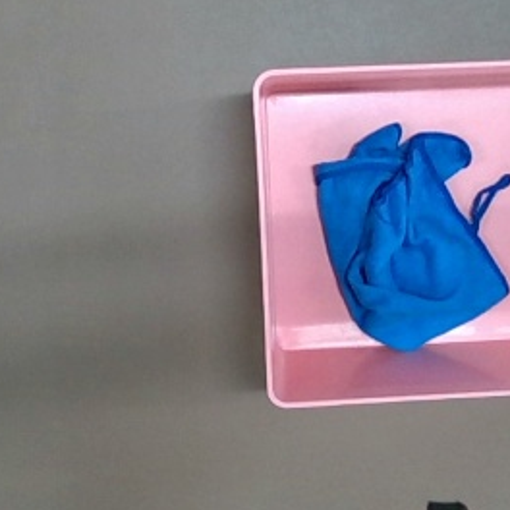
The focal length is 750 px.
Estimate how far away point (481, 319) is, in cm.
63.0
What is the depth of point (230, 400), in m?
0.644
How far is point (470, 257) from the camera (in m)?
0.594
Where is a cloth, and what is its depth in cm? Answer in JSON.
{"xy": [416, 271], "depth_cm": 59.1}
